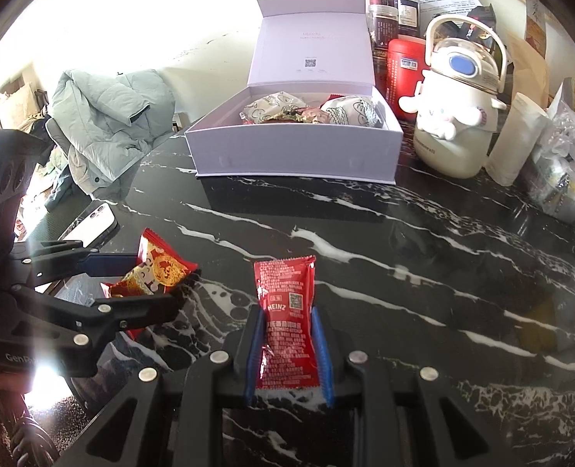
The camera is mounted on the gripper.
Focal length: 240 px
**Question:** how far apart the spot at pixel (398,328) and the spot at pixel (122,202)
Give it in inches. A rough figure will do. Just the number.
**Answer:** 13

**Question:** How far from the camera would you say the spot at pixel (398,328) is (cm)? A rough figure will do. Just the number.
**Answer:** 13

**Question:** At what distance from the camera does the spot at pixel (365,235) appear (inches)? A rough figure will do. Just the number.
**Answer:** 7

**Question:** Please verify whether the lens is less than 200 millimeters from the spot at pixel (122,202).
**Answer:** nope

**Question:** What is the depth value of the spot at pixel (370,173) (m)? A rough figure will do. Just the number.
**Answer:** 0.22

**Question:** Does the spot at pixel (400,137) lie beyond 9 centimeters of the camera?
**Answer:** yep

